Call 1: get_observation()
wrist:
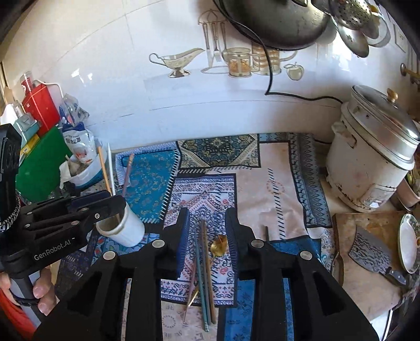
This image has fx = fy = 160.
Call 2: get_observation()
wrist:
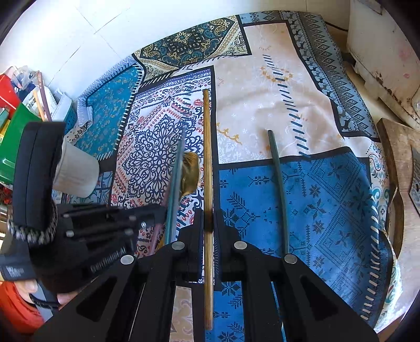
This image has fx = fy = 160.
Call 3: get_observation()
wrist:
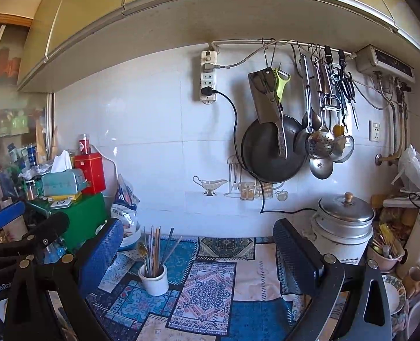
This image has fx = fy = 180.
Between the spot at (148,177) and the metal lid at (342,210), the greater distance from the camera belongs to the spot at (148,177).
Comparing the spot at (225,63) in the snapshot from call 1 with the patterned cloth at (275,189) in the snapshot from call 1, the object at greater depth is the patterned cloth at (275,189) in the snapshot from call 1.
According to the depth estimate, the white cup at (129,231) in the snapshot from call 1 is 30.1 cm from the camera.
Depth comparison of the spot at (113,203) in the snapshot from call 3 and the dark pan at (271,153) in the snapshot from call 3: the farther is the spot at (113,203) in the snapshot from call 3.
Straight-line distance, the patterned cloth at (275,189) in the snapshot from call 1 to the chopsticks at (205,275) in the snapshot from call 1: 26.9 cm.
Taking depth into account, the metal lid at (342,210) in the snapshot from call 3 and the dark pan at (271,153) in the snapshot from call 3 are 30.7 cm apart.
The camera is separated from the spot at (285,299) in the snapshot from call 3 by 43.0 cm.
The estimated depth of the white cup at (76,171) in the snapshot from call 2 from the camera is 20.7 cm.
